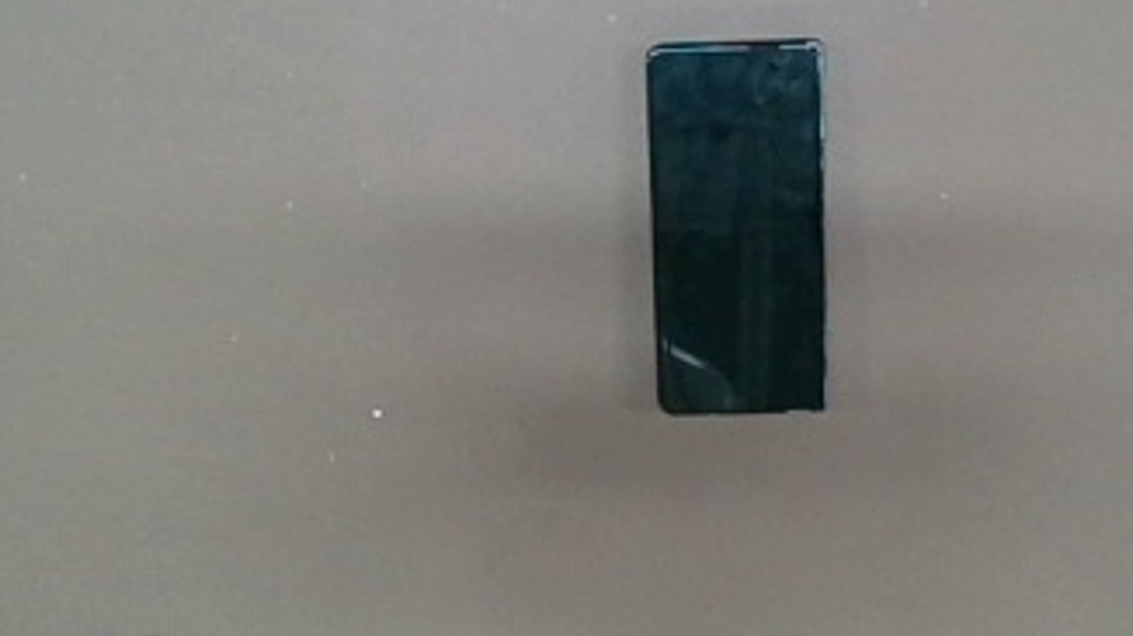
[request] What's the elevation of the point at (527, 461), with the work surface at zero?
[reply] Around 0 millimetres.
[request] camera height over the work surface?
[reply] Around 555 millimetres.
